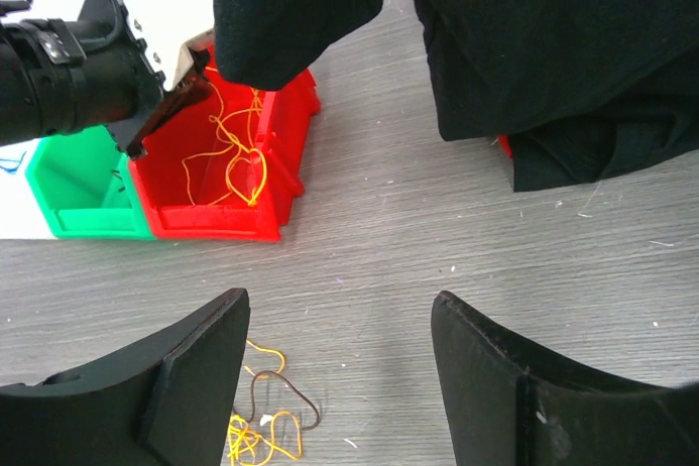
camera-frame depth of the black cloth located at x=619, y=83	8 in.
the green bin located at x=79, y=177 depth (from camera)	17 in.
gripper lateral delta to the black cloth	Right: 5 in.
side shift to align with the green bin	Left: 10 in.
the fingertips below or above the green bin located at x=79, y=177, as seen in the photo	Below.
